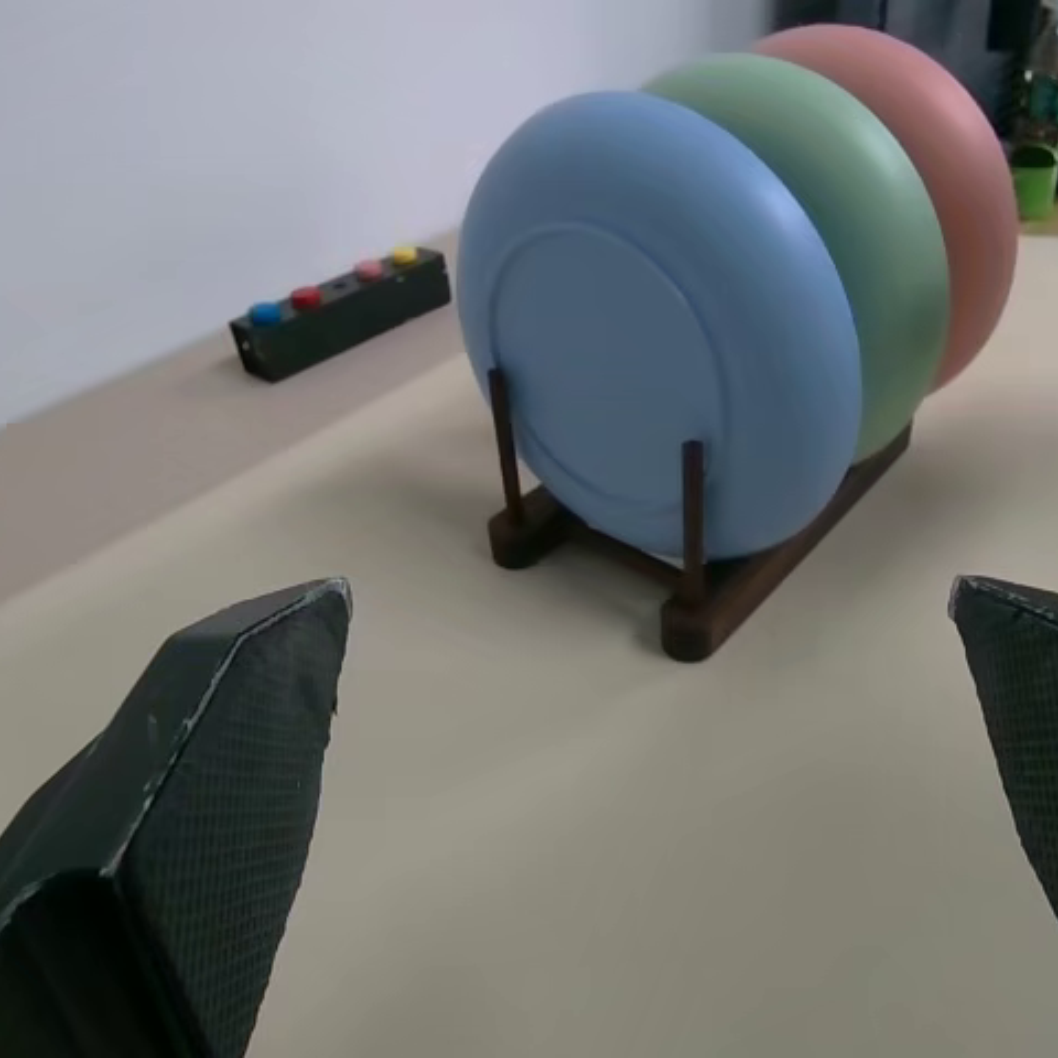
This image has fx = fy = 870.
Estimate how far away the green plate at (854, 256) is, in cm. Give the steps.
Physical size ~ 15.0 cm
Opposite edges: (738, 56), (929, 386)
Size in pixels = sqrt((929 - 738)**2 + (386 - 56)**2) = 381 px
Distance from the camera = focal length * physical size / size in pixels = 870 * 15.0 / 381 = 34.3 cm
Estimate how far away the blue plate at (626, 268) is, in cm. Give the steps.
Physical size ~ 17.4 cm
Opposite edges: (538, 113), (780, 540)
Size in pixels = sqrt((780 - 538)**2 + (540 - 113)**2) = 491 px
Distance from the camera = focal length * physical size / size in pixels = 870 * 17.4 / 491 = 30.8 cm
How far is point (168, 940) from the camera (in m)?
0.06
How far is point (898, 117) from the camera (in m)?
0.35
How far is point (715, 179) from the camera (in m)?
0.26
